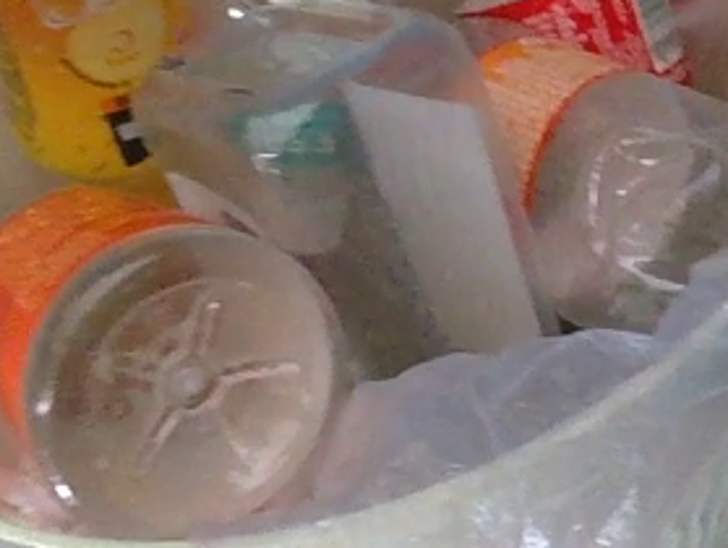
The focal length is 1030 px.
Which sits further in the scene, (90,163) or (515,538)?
(90,163)

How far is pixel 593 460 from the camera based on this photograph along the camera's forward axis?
155mm

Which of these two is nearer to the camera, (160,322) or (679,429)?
(679,429)

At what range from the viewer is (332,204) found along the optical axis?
0.713 feet

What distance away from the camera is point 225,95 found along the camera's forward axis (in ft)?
0.725

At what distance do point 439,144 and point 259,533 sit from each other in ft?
0.286

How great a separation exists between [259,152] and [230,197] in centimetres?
1.6

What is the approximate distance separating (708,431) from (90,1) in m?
0.177

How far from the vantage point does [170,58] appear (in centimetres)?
27.7

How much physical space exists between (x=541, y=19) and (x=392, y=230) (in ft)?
0.349

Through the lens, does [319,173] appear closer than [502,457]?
No

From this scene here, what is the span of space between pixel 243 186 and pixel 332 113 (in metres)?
0.026

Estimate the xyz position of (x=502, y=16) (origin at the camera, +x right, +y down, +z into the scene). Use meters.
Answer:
(0.040, -0.075, 0.296)

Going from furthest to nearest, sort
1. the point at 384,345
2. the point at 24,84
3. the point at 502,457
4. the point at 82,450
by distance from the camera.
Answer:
the point at 24,84 > the point at 384,345 > the point at 82,450 > the point at 502,457

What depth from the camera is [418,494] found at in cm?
15.1

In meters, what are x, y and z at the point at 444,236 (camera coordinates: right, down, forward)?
(0.017, -0.008, 0.214)

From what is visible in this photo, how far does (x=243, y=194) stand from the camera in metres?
0.221

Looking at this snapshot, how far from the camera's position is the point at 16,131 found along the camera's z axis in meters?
0.298

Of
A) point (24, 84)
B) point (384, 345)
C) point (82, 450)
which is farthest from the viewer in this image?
point (24, 84)

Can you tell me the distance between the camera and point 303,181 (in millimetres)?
215

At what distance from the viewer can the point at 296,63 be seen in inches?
8.50

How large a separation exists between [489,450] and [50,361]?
0.091 m

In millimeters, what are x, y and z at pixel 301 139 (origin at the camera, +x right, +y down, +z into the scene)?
(-13, -28, 210)
